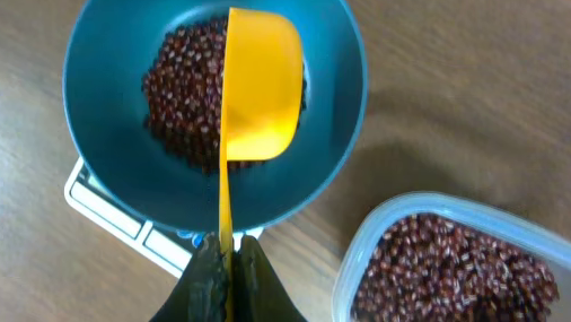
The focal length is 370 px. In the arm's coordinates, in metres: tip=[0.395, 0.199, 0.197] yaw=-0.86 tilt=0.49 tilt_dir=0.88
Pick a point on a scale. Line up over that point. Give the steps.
Scale: at (166, 246)
Going straight down, the gripper lands at: (255, 182)
Offset right in the image ≈ -0.072 m
Offset up in the image ≈ -0.057 m
Image right, in the arm's axes = (cos(yaw), sin(yaw)) = (cos(-0.86), sin(-0.86)) = (0.652, -0.758)
Image up, in the arm's axes = (-sin(yaw), cos(yaw)) = (0.758, 0.652)
Move = offset right × image right + offset up × image up = -0.072 × (0.652, -0.758) + (-0.057) × (0.758, 0.652) = (-0.090, 0.017) m
New position = tip + move = (0.395, 0.199) + (-0.090, 0.017) = (0.305, 0.216) m
Length of the move = √((-0.090)² + 0.017²) = 0.092 m
Lined up before moving (within 0.02 m)? 0.092 ≥ 0.02, so no
